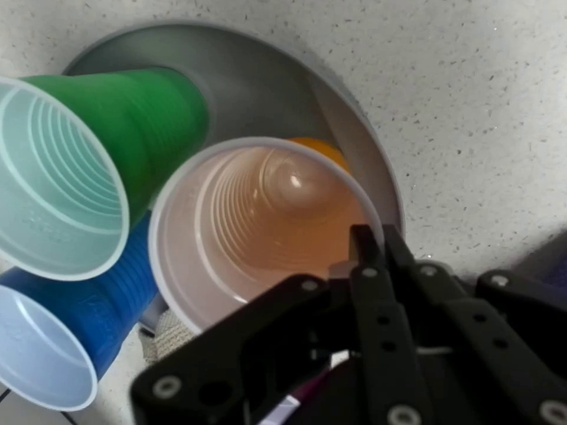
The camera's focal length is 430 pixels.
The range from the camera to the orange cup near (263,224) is 23 cm.
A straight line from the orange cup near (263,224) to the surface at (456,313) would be 14 cm long.
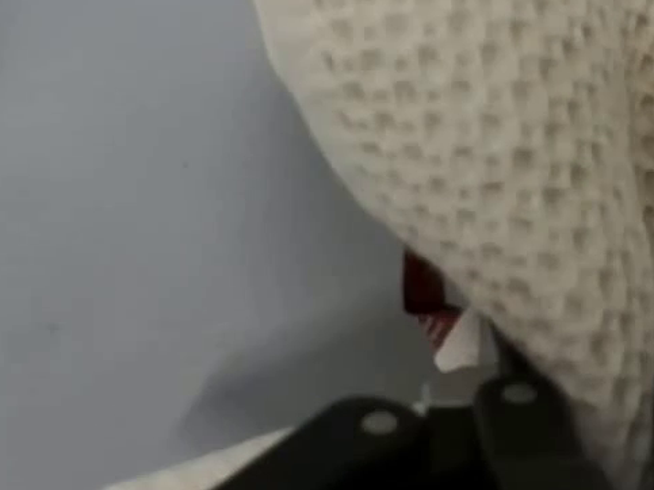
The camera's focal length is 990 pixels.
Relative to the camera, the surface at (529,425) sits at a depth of 12 cm.
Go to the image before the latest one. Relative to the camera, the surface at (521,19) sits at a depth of 21 cm.
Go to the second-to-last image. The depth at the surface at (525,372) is 8 cm.
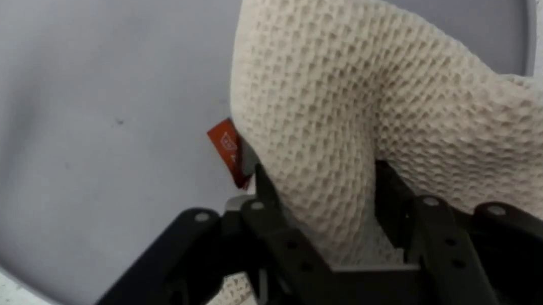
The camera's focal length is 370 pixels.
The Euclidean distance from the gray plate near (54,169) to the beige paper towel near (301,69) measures 13 cm.
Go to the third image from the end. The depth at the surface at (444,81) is 23 cm.
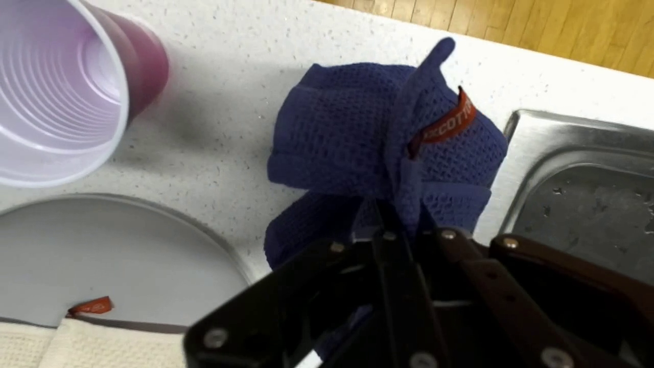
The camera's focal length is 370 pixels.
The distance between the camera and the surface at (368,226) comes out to 14 cm.
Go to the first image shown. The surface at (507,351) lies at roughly 8 cm from the camera.
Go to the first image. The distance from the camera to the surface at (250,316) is 11 cm.
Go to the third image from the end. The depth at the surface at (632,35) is 14 cm.
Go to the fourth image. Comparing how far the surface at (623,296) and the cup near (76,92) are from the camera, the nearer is the surface at (623,296).
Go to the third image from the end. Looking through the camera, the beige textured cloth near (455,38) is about 13 cm away.
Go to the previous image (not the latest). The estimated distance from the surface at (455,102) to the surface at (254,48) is 8 cm.
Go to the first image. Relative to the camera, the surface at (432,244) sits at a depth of 28 cm.
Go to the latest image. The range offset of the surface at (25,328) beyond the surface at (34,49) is 11 cm.
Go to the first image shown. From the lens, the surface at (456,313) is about 10 cm away.
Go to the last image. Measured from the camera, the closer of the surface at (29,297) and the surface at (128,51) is the surface at (128,51).
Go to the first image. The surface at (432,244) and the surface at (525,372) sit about 21 cm from each other.
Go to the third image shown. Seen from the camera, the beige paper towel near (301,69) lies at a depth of 13 cm.
